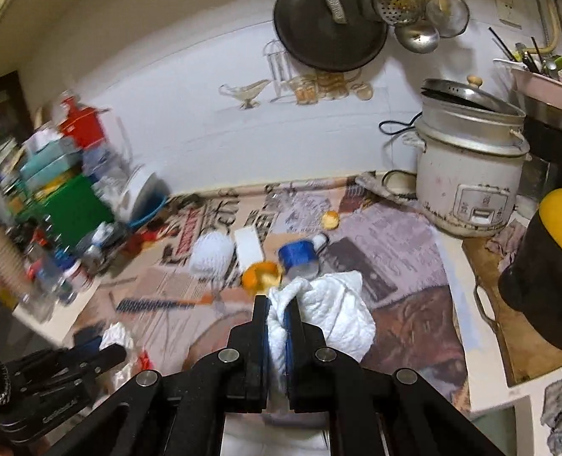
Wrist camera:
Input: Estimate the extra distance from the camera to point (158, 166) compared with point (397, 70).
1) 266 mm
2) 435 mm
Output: 1
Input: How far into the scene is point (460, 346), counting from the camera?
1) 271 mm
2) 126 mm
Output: 1
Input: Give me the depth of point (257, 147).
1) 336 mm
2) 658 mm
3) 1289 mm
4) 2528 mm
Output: 2
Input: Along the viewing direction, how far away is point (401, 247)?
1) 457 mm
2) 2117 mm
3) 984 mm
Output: 1
